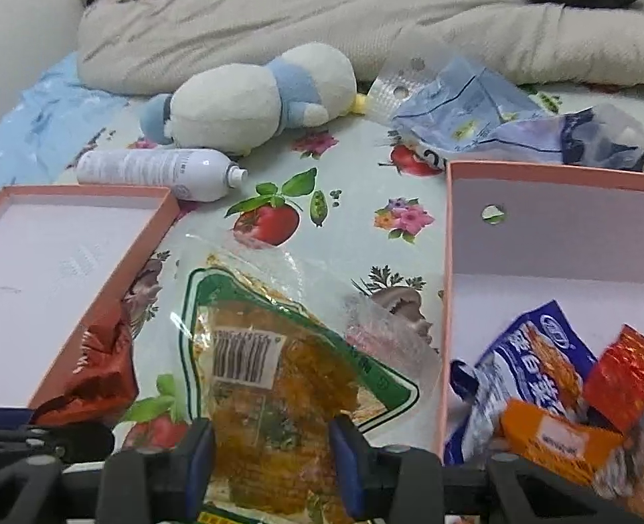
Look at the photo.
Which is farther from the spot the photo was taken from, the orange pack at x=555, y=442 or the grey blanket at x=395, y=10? the grey blanket
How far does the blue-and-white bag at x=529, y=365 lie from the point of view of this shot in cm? roughly 32.5 cm
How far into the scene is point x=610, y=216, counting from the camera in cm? roughly 35.5 cm
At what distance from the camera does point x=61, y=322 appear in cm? roughly 45.6 cm
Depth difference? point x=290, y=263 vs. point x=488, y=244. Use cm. roughly 6.3 cm
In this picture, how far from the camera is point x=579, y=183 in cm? roughly 34.4 cm
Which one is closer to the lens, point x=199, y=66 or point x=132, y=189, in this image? point x=132, y=189
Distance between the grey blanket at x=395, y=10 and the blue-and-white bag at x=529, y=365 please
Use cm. roughly 53.4 cm
